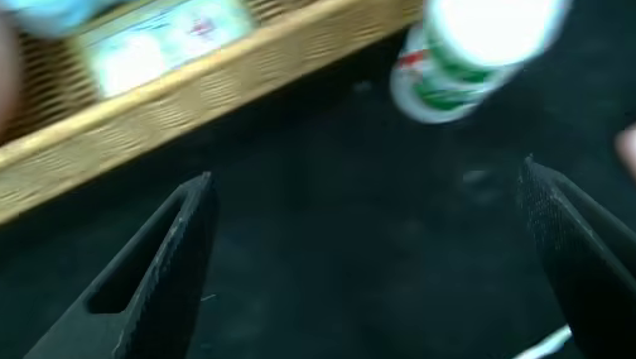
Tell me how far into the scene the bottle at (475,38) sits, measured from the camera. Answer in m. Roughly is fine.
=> 0.16 m
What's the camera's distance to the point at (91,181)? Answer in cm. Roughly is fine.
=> 25 cm
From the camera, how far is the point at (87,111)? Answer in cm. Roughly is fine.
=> 19 cm
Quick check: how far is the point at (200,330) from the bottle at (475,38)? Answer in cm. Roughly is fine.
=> 21 cm
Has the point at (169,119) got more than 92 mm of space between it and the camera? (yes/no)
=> Yes
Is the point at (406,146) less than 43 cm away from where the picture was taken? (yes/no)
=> Yes
